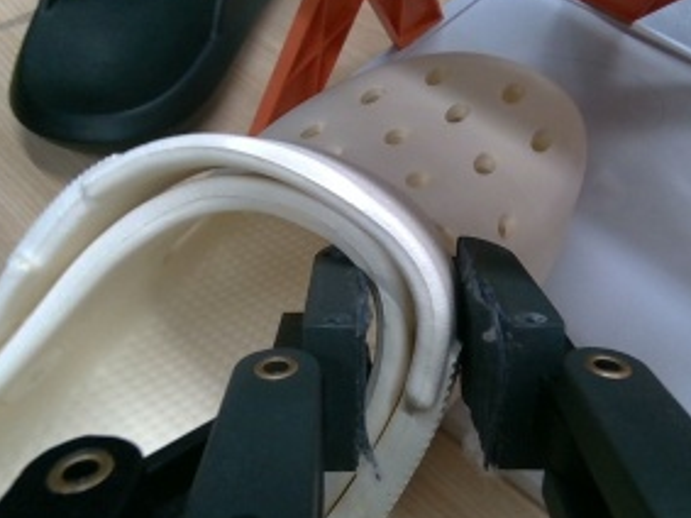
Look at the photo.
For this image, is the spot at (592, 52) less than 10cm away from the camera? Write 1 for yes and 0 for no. 0
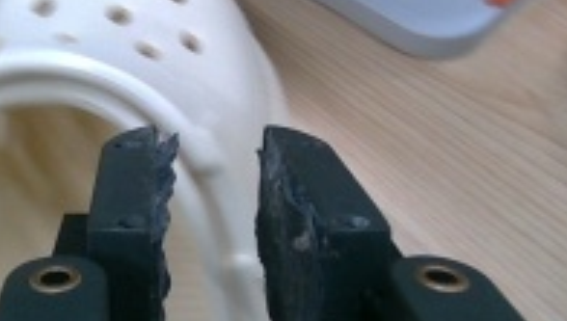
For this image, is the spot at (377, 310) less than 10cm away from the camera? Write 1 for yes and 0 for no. 1
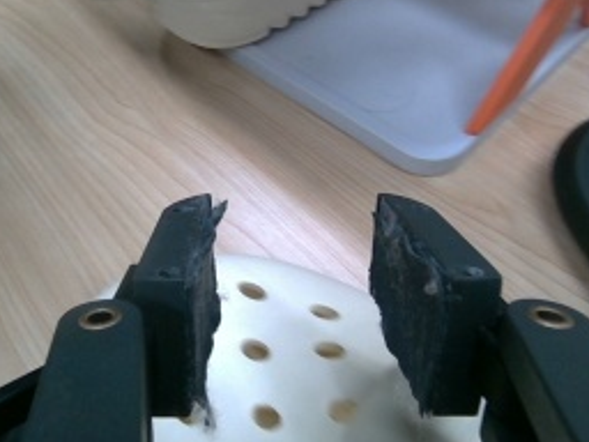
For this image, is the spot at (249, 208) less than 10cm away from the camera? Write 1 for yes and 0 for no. 0
